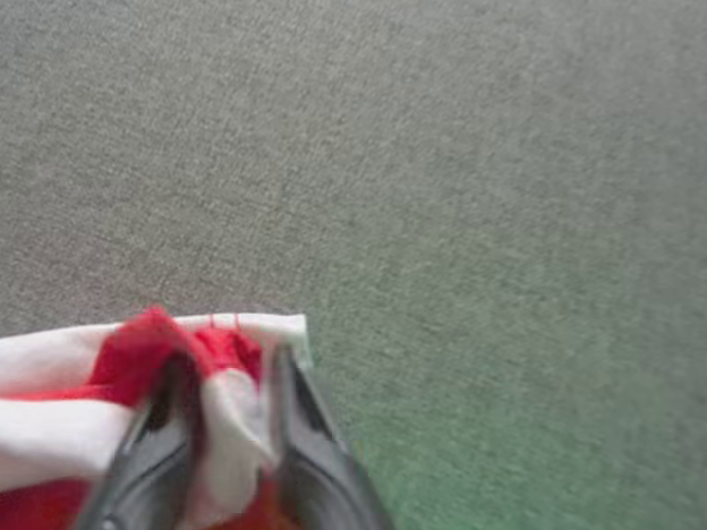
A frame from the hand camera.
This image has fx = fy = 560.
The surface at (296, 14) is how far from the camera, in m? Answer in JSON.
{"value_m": 0.159}
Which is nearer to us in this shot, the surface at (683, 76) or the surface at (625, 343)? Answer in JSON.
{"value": "surface at (625, 343)"}
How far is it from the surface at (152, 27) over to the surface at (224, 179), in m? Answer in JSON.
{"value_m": 0.048}
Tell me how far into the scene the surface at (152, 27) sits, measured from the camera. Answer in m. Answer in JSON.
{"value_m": 0.146}
